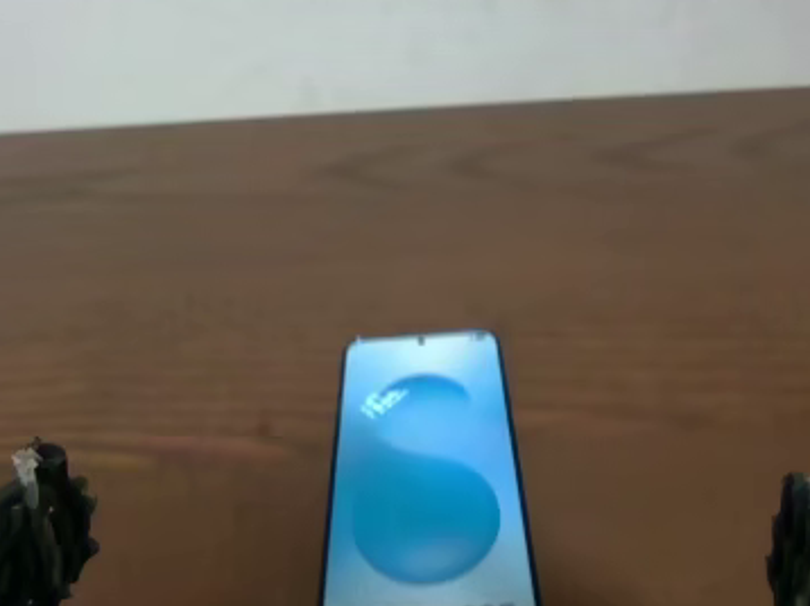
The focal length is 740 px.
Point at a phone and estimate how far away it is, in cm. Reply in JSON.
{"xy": [431, 579], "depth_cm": 25.3}
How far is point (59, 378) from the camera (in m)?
0.356
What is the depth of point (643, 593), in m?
0.255
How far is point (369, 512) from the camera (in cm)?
27.7
